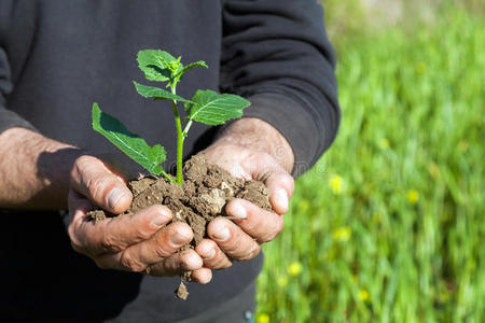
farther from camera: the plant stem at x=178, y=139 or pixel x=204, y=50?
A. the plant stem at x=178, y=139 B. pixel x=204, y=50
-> B.
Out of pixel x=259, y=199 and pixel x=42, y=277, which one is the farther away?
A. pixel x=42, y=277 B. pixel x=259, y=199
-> A.
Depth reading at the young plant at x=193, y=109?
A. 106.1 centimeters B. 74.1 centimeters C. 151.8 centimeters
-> B.
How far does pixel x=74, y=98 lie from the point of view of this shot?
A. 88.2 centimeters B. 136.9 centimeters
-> A.
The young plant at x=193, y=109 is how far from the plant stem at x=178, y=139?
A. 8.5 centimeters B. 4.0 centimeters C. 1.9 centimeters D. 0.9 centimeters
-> B.
